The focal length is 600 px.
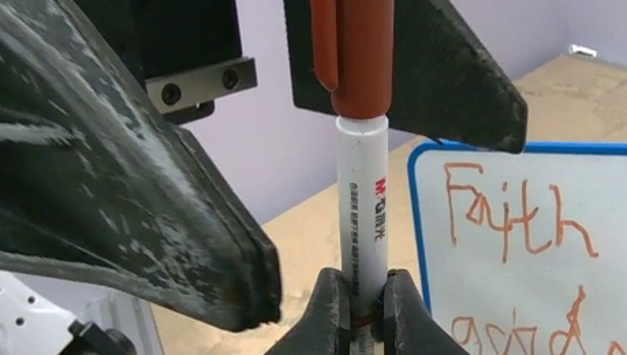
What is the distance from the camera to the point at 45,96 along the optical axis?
0.295 feet

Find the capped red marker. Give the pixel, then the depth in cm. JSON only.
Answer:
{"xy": [362, 197], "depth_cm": 11.5}

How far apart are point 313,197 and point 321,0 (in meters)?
0.736

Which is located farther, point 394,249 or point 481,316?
point 394,249

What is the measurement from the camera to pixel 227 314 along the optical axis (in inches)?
3.18

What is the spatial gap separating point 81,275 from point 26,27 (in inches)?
1.51

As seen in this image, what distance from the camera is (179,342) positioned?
679 mm

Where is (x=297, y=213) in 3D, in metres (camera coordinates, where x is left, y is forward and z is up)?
(0.020, 0.811, -0.050)

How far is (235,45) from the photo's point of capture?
0.598ft

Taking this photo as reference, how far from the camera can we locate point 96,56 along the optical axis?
0.086 metres

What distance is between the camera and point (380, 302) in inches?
4.99

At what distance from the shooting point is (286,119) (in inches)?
31.57

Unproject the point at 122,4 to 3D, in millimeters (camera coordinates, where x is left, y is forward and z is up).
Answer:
(43, 144, 39)

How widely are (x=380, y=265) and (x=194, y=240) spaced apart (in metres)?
0.054

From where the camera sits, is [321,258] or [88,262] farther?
[321,258]

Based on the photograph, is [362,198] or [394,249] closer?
[362,198]

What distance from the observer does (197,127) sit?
2.506 ft

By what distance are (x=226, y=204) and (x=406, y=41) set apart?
3.08 inches
